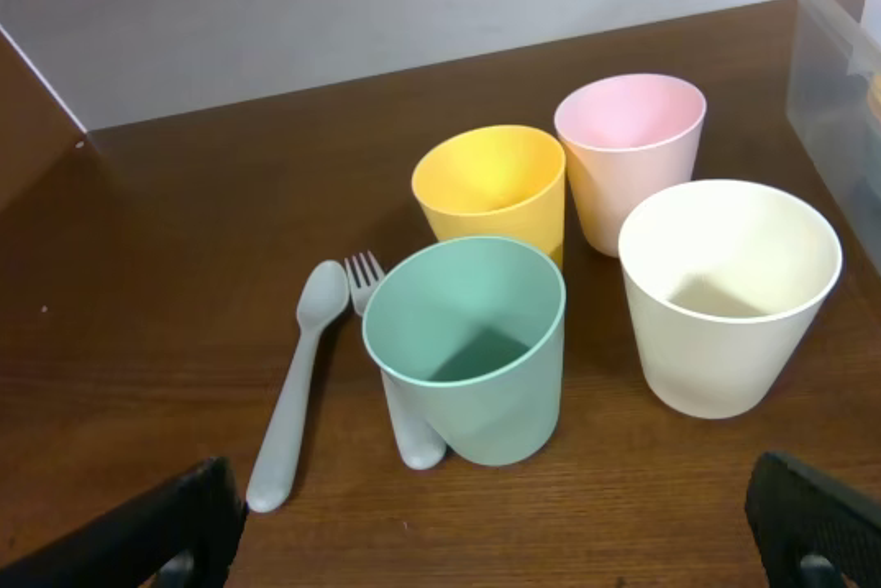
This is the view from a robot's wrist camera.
What depth would a depth sensor at the camera report for the white fork?
A: 252 mm
B: 526 mm
C: 1095 mm
-> A
How far is the green cup located at (463, 316) from my fingertips?
A: 43 mm
B: 83 mm
C: 302 mm
D: 158 mm
-> D
Calculate the end-effector-frame translation, excluding approach, that aligns the gripper with the pink cup located at (627, 119).
A: left by 74 mm; down by 27 mm
B: right by 74 mm; down by 27 mm
C: right by 74 mm; up by 27 mm
D: left by 74 mm; up by 27 mm
-> C
What lateral and vertical jog brings the TCP onto the line toward the yellow cup located at (489, 174)?
-> Left by 6 mm; up by 1 mm.
left or right of the jaws: the white fork
A: right
B: left
-> B
Operator question: is the white spoon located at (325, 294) on the right of the gripper?
A: No
B: Yes
-> A
How deep is the yellow cup located at (489, 174) relative to the fingertips, in the gripper's pointing direction?
A: 227 mm
B: 146 mm
-> A
